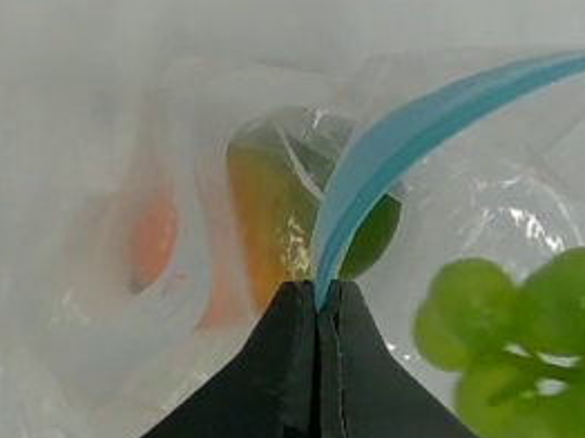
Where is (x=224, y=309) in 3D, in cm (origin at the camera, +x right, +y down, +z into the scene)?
(-2.6, 3.5, 33.7)

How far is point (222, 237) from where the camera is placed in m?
0.342

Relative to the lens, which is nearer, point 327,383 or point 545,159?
point 327,383

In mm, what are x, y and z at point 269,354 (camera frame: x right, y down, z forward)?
(-3, 17, 109)

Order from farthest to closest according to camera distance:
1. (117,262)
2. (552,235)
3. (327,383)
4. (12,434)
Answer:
1. (552,235)
2. (117,262)
3. (12,434)
4. (327,383)

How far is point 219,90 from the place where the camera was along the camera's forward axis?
35.6cm

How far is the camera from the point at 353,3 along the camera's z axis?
394 mm

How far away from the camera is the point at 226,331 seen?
0.338m

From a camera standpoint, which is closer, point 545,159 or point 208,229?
point 208,229

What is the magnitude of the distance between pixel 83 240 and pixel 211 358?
0.215 feet

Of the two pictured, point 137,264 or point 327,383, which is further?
point 137,264

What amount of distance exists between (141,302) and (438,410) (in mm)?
252

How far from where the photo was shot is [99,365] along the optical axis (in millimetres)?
325

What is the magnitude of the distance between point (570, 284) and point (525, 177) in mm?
294

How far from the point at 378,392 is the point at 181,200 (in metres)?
0.255

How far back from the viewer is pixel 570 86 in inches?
18.25

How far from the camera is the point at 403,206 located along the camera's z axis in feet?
1.298

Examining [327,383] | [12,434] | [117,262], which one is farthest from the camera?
[117,262]

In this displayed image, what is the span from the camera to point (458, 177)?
0.415 metres

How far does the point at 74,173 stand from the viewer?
32.5 cm

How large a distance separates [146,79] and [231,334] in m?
0.104

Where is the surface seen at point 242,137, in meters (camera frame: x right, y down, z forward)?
(-0.020, -0.033, 0.353)

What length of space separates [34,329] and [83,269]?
2.8cm
